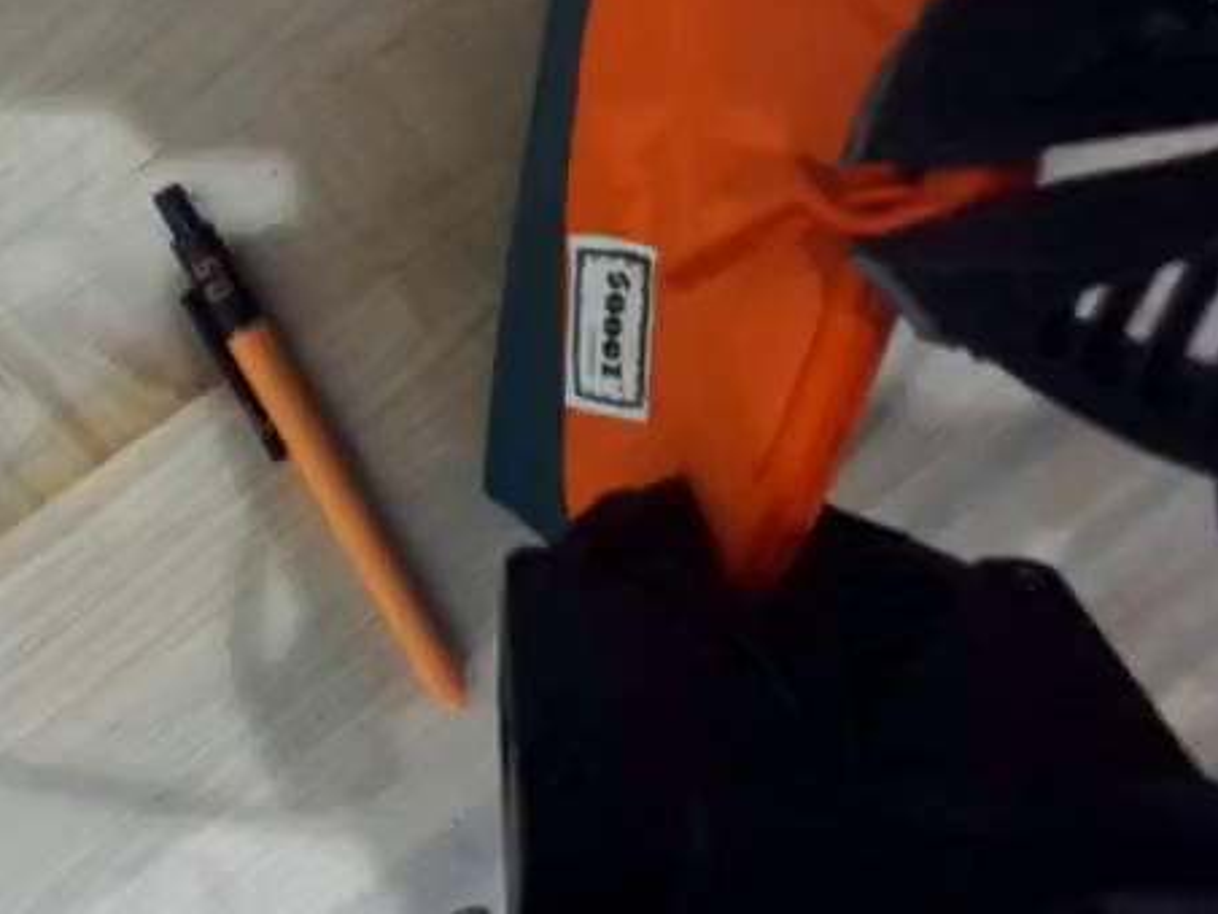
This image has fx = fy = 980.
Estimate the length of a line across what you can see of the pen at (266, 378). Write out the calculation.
Actual size: about 14.5 cm
Edges: (159, 192), (456, 708)
Size in pixels = sqrt((456 - 159)^2 + (708 - 192)^2) = 595 px
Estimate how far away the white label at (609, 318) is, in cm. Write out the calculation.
Actual size: about 3.6 cm
Edges: (607, 413), (612, 240)
Size in pixels = sqrt((612 - 607)^2 + (413 - 240)^2) = 173 px
Distance from the camera = focal length * actual size / size in pixels = 980 * 3.6 / 173 = 20.4 cm
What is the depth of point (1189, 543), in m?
0.324
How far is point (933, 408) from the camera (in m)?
0.282
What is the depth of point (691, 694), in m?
0.133
